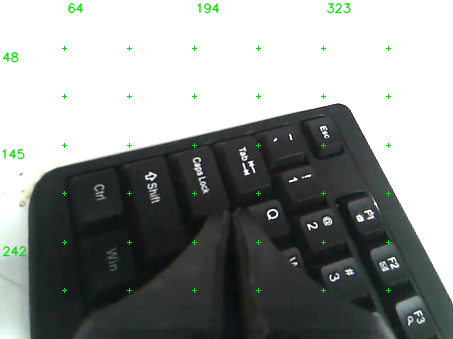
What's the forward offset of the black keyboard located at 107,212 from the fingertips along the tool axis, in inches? 0.4
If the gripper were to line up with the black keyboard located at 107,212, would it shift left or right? left
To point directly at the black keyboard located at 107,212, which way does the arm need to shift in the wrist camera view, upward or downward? up
